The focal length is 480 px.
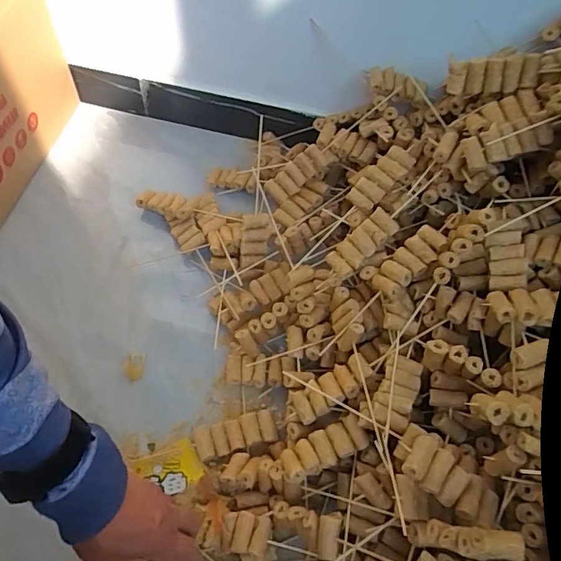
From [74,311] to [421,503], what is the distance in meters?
0.484

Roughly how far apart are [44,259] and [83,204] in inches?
4.86

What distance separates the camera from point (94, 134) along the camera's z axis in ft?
2.810

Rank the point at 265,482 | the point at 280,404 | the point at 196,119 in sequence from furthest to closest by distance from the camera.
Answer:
1. the point at 196,119
2. the point at 280,404
3. the point at 265,482

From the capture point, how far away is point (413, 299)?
59.3 cm

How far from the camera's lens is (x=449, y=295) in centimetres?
55.0

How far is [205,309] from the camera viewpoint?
0.671m

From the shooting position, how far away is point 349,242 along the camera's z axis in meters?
0.603

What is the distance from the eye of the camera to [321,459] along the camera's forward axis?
0.519 metres

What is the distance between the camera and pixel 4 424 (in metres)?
0.315

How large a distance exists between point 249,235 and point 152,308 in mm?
171

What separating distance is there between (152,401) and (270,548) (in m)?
0.221

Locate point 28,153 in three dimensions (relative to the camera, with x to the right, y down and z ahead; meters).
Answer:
(-0.399, -0.200, 0.740)

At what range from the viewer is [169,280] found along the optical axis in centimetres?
69.5

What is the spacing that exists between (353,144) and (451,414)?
399 mm

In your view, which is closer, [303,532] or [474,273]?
[303,532]

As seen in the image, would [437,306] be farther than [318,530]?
Yes

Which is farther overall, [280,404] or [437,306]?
[280,404]

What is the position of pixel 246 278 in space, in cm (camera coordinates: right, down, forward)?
(-4.9, -0.3, 68.4)

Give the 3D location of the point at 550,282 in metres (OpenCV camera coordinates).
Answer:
(0.296, 0.002, 0.545)

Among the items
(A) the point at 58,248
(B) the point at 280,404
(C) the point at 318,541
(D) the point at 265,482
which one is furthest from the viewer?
(A) the point at 58,248

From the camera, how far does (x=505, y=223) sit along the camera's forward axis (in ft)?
1.851

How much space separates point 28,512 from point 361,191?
0.574 metres
